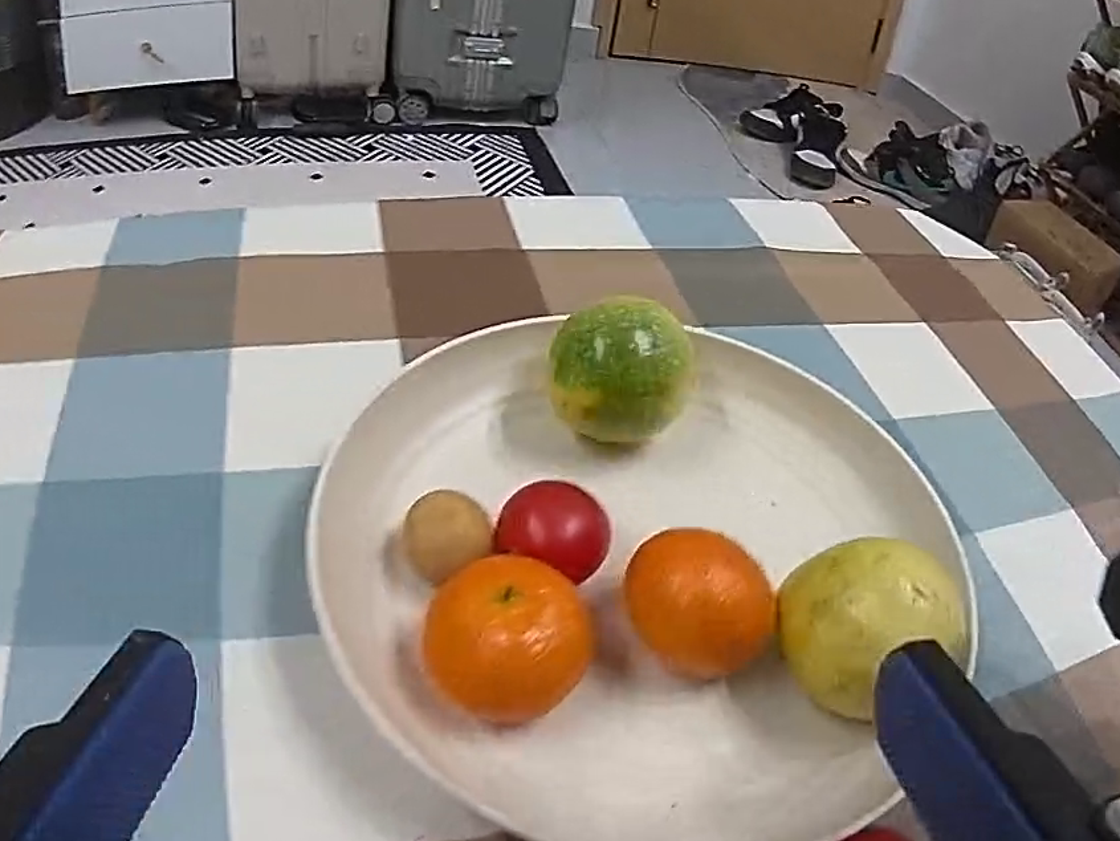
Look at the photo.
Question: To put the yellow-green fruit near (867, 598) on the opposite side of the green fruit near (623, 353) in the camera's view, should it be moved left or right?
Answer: left

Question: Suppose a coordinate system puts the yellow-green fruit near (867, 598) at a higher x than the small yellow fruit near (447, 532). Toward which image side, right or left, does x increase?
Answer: right

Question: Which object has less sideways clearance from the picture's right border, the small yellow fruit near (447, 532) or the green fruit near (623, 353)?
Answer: the green fruit

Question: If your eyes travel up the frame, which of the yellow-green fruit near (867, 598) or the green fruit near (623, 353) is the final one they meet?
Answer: the green fruit

